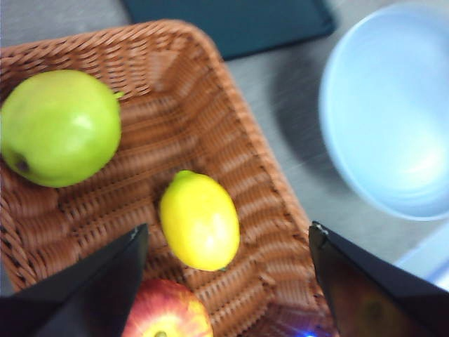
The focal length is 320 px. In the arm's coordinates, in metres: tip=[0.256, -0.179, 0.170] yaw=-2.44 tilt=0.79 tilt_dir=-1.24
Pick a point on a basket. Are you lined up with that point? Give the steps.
Basket: pixel (231, 169)
Spot straight below the gripper: (176, 258)
Error right in the picture: about 0.047 m
Error up in the picture: about 0.079 m
Picture right, in the arm's axes = (cos(yaw), sin(yaw)) = (cos(-2.44), sin(-2.44)) = (-0.764, -0.645)
Picture up, in the arm's axes = (-sin(yaw), cos(yaw)) = (0.645, -0.764)
Move = error right * picture right + error up * picture up = 0.047 * (-0.764, -0.645) + 0.079 * (0.645, -0.764) = (0.015, -0.091) m
Target = tip + move = (0.256, -0.179) + (0.015, -0.091) = (0.271, -0.270) m
Distance to move = sqrt(0.015^2 + (-0.091)^2) = 0.092 m
Lined up (within 0.02 m)? 0.092 >= 0.02, so no
